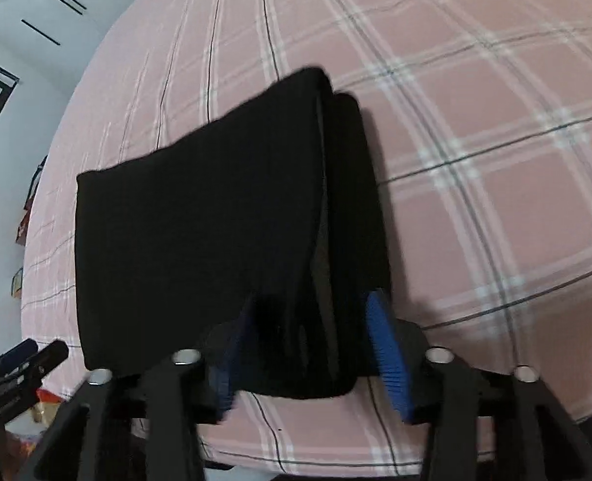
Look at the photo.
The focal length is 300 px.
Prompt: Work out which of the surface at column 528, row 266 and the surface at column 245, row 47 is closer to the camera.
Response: the surface at column 528, row 266

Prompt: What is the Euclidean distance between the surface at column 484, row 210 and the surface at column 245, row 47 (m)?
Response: 0.305m

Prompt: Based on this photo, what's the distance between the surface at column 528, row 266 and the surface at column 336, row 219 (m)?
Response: 0.110m

